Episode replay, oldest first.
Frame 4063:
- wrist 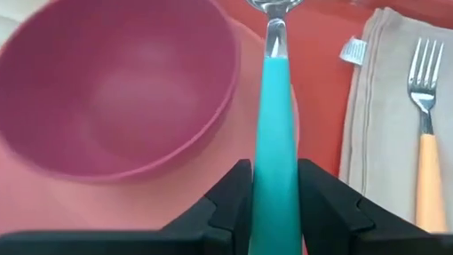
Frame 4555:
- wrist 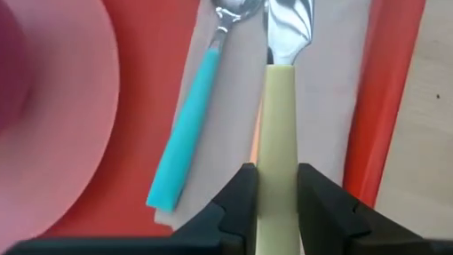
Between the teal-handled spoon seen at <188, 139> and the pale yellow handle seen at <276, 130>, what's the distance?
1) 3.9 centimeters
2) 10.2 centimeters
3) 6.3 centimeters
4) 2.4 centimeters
2
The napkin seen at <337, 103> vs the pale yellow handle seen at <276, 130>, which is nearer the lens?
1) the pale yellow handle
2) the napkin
1
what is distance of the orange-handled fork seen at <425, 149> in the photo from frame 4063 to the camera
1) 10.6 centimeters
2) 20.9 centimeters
2
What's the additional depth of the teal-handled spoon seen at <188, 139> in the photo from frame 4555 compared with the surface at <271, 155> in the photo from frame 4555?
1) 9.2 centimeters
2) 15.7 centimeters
1
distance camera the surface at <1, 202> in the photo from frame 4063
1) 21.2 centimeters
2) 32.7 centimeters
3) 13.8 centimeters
1
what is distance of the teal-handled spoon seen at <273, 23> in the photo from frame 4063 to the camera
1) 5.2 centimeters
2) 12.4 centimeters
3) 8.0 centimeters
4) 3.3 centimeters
2
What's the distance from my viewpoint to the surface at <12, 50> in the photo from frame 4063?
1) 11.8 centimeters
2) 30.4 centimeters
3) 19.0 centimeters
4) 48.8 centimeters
3
